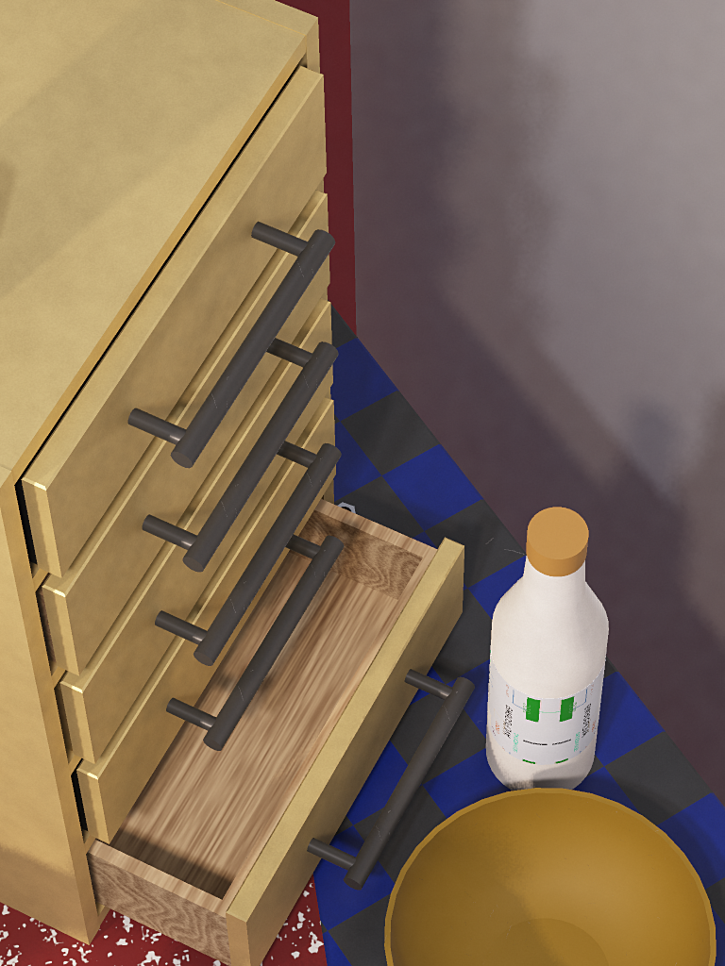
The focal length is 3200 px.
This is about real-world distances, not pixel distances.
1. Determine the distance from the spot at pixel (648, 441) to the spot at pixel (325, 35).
1.01 meters
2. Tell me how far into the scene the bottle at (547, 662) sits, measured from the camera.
1.62 meters
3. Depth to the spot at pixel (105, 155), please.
1.40 meters
